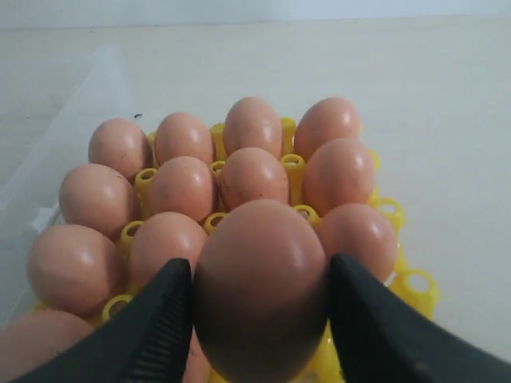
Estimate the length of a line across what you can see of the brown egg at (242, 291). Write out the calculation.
Physical span: about 3.6 cm
Edges: (195, 291), (323, 291)
Span in the image = 323 - 195 = 128 px
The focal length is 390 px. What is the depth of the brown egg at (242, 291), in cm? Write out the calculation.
Distance = focal length * physical span / span in the image = 390 * 3.6 / 128 = 11.0 cm
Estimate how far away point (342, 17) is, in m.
0.521
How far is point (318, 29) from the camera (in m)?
0.508
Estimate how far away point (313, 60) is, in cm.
45.2
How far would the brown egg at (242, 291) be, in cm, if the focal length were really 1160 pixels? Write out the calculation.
Distance = focal length * physical span / span in the image = 1160 * 3.6 / 128 = 32.6 cm
